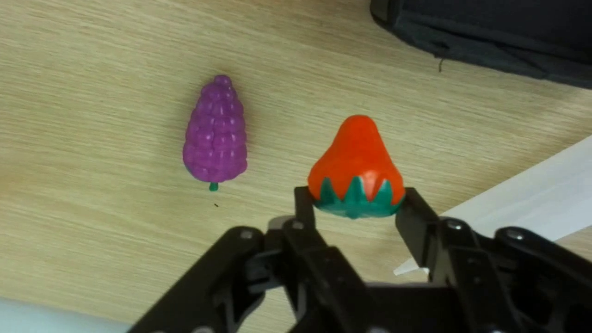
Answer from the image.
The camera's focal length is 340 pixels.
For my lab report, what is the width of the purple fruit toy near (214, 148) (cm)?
roughly 4.1 centimeters
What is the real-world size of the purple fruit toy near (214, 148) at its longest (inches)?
roughly 3.5 inches
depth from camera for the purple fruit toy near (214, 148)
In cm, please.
roughly 23.3 centimeters
